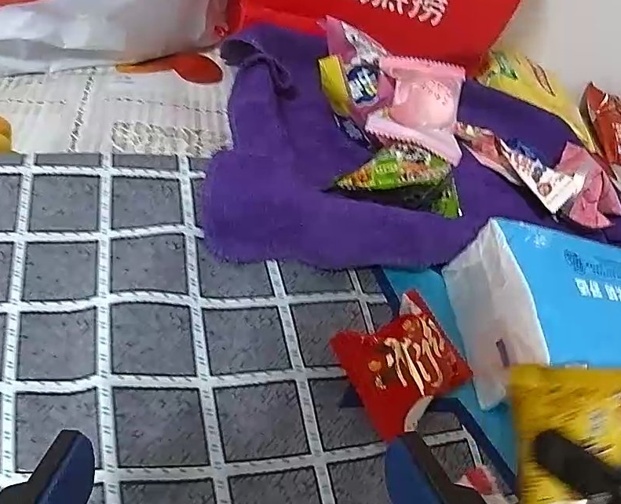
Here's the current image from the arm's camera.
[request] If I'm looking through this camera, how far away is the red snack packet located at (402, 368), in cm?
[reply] About 20.5 cm.
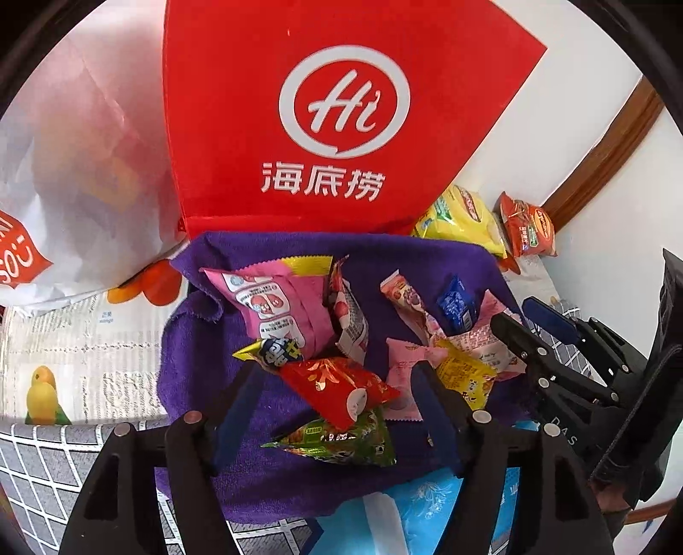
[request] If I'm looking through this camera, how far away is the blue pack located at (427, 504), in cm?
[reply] About 11.5 cm.
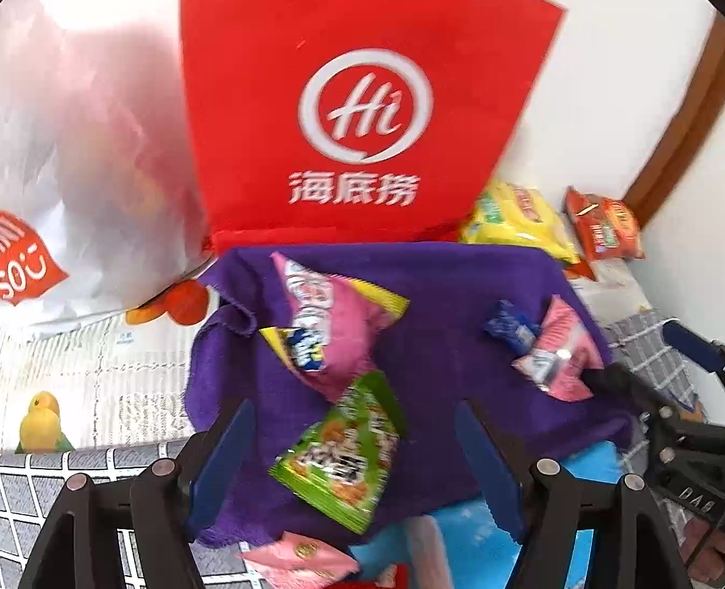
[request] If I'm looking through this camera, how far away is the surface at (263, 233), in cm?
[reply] About 25.4 cm.
